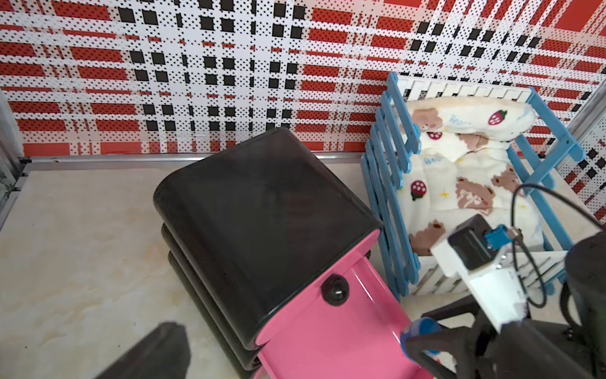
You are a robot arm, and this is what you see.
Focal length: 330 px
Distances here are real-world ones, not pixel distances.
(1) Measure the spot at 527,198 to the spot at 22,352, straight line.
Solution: 767 millimetres
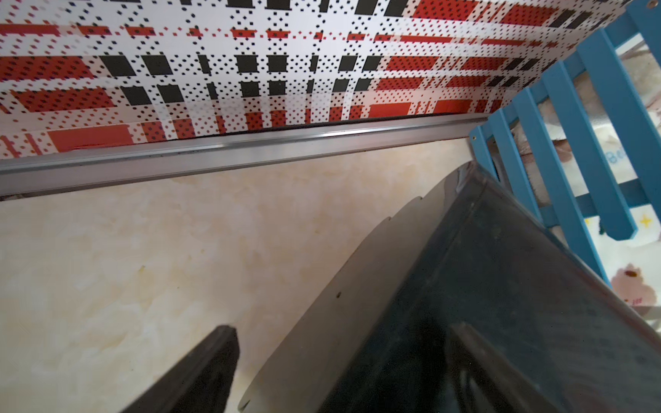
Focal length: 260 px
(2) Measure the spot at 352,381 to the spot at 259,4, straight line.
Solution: 251 millimetres
